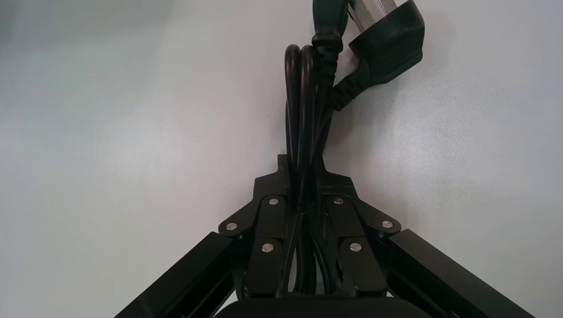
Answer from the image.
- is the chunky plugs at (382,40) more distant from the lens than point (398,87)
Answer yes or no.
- no
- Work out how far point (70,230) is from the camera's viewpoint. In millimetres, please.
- 200 millimetres
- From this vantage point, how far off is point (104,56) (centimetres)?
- 18.7 centimetres
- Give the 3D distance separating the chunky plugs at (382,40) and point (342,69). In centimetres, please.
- 3.3 centimetres
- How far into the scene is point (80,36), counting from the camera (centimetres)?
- 18.8 centimetres
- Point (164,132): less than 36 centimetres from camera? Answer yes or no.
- yes
